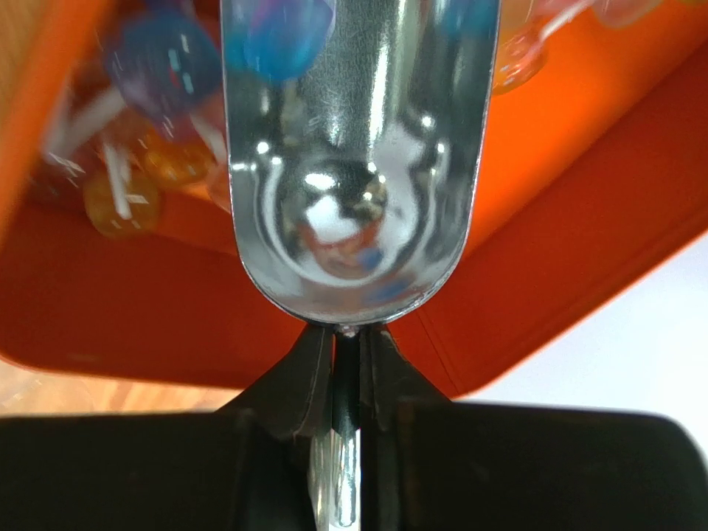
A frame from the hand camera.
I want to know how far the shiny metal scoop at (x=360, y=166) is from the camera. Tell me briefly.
About 11.0 centimeters.
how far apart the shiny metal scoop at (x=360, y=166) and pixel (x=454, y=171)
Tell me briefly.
They're about 2.3 centimeters apart.
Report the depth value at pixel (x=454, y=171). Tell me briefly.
It's about 11.4 centimeters away.
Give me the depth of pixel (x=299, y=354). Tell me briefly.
10.3 centimeters or so.
